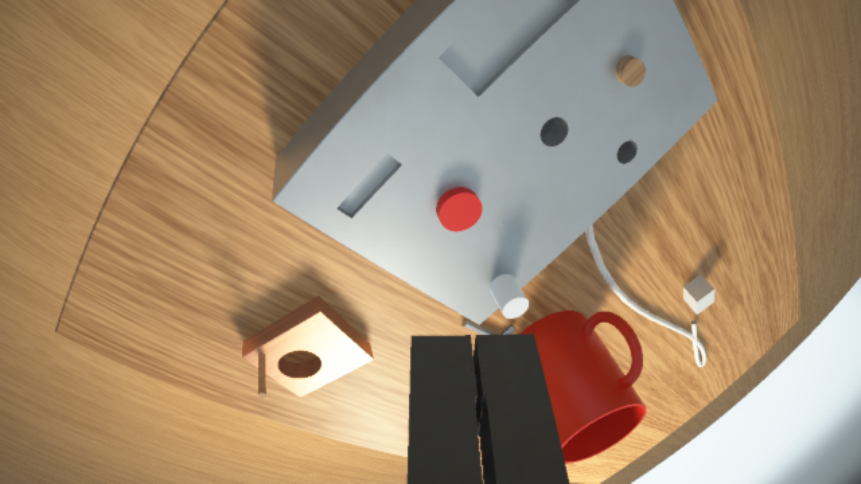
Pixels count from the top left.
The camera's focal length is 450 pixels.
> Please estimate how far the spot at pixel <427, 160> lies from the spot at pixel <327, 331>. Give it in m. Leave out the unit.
0.158
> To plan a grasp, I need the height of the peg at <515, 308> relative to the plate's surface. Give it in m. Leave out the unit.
0.022
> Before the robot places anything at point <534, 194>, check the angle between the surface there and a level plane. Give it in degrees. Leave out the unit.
0
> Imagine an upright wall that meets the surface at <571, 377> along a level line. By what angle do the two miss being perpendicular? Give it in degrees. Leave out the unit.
90
